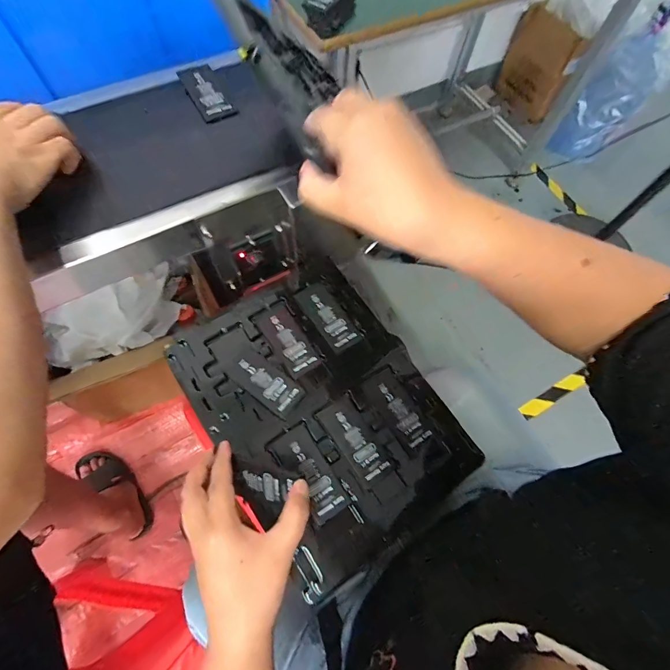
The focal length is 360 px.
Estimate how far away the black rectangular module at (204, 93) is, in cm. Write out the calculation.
Opposite edges: (190, 67), (222, 119)
Real size ~ 7.8 cm
Size in the image = sqrt((222 - 190)**2 + (119 - 67)**2) = 61 px
Distance = focal length * real size / size in the image = 360 * 7.8 / 61 = 46.0 cm
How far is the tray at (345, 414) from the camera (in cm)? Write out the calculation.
Opposite edges: (233, 305), (392, 544)
Real size ~ 33.6 cm
Size in the image = sqrt((392 - 233)**2 + (544 - 305)**2) = 287 px
Distance = focal length * real size / size in the image = 360 * 33.6 / 287 = 42.1 cm
